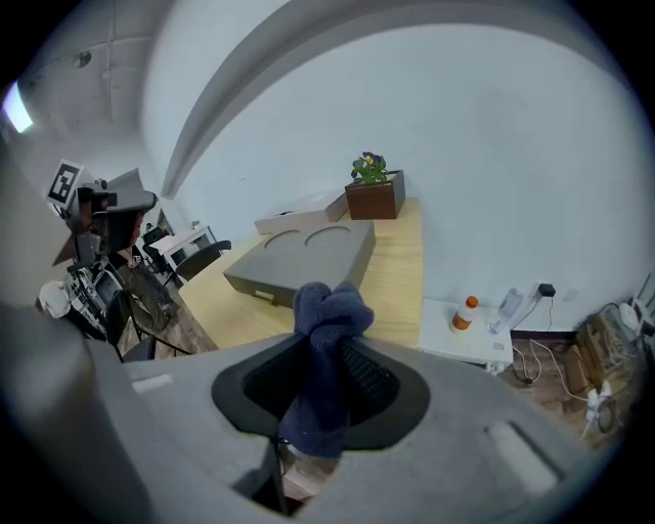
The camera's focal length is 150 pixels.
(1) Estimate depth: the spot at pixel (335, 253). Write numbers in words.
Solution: Eight inches
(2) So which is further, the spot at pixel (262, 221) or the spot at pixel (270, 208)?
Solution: The spot at pixel (270, 208)
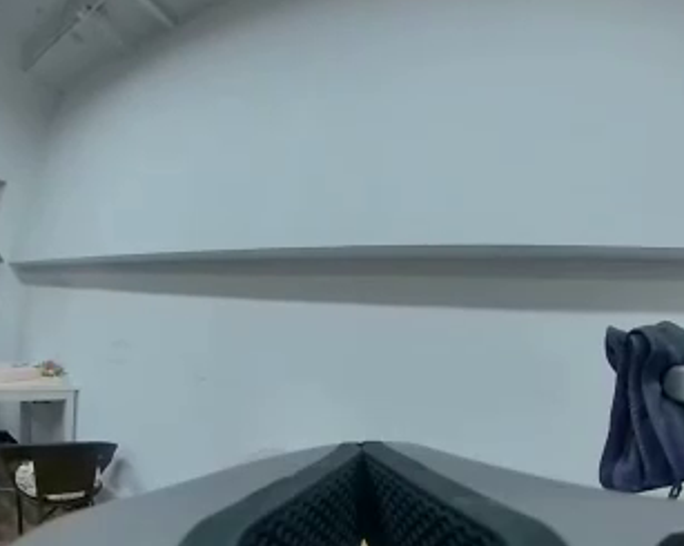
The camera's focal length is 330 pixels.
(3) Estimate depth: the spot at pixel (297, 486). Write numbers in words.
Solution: Three inches
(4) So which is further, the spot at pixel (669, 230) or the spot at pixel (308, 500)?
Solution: The spot at pixel (669, 230)
